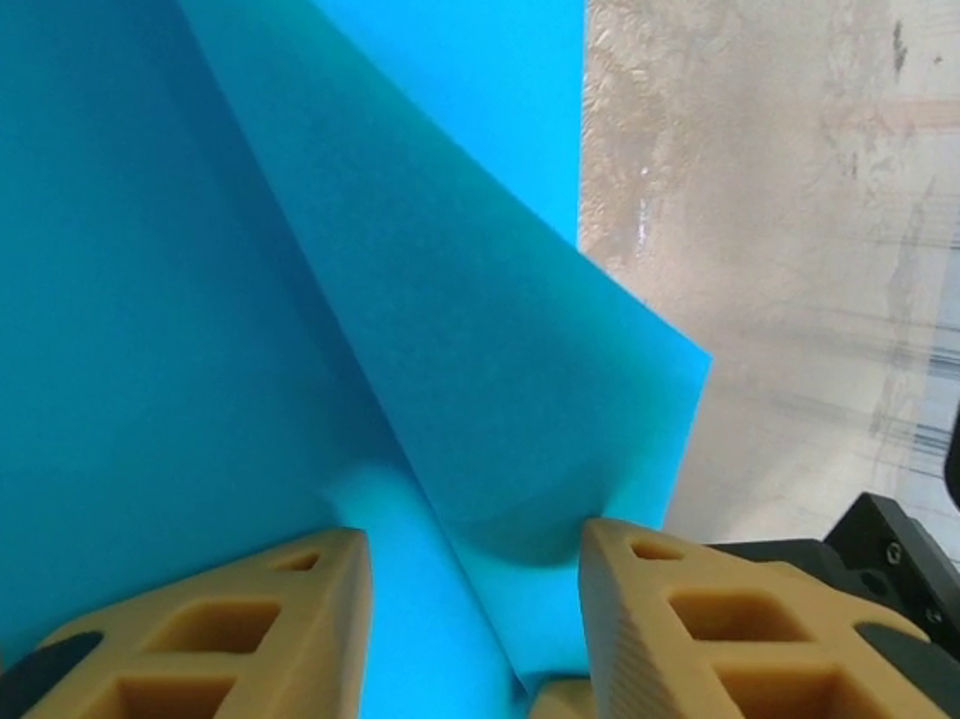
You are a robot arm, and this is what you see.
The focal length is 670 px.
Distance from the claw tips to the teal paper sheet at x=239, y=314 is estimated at 0.046 m.
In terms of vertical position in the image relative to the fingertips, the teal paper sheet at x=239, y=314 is further up.
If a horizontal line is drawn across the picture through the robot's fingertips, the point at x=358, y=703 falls below it.
